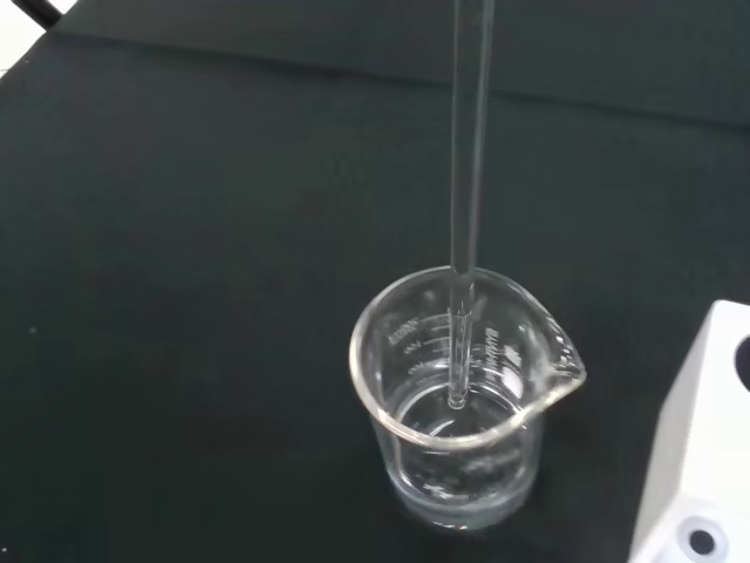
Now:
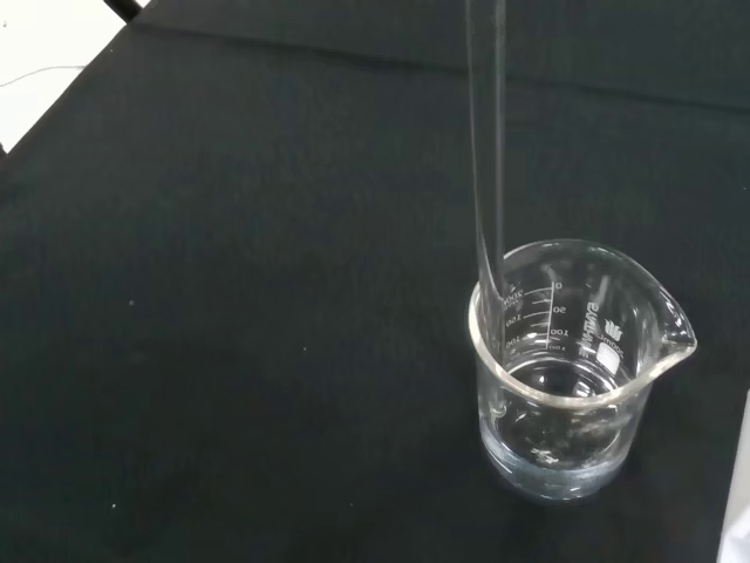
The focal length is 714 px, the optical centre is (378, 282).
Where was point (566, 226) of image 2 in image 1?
[484, 241]
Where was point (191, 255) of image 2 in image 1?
[98, 276]
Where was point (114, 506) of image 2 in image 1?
[3, 548]
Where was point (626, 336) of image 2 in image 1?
[524, 362]
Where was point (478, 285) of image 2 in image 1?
[364, 317]
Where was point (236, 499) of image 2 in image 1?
[132, 538]
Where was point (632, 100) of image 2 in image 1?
[554, 109]
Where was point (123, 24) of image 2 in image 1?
[42, 31]
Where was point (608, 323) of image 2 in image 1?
[507, 348]
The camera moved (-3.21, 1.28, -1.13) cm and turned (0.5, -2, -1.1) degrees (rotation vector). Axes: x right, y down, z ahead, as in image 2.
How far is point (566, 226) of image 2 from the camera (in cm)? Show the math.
Match in image 1: (484, 241)
Lens distortion: small
Corrected for the turn = (484, 241) rotated by (-0.5, 2, 1.1) degrees = (510, 249)
Disparity in x = 510 - 566 = -56 px
Pixels from centre = 510 - 378 = 132 px
Depth = (focal length * move right - pixels from centre * move ahead) / disparity = (714 * (-3.21) - 132 * (-1.13)) / (-56) = (-2291.94 - (-149.16)) / (-56) = -2142.78 / (-56) = 38.3 cm
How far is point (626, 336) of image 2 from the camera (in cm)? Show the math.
Match in image 1: (524, 362)
Lens distortion: small
Corrected for the turn = (524, 362) rotated by (-0.5, 2, 1.1) degrees = (549, 372)
Disparity in x = 549 - 626 = -77 px
Pixels from centre = 549 - 378 = 171 px
Depth = (focal length * move right - pixels from centre * move ahead) / disparity = (714 * (-3.21) - 171 * (-1.13)) / (-77) = (-2291.94 - (-193.23)) / (-77) = -2098.71 / (-77) = 27.3 cm
